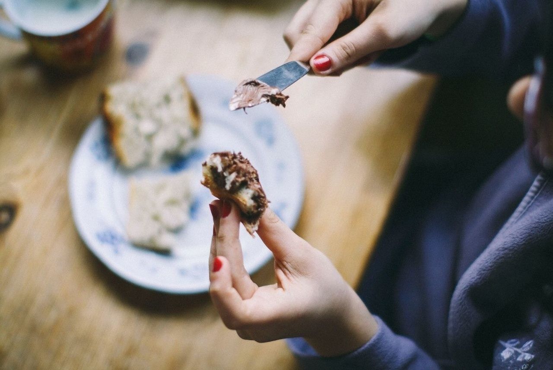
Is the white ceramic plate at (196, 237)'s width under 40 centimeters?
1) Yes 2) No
1
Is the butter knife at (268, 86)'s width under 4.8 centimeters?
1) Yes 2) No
1
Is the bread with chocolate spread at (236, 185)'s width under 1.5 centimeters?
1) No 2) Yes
1
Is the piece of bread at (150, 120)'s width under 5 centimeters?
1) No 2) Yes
1
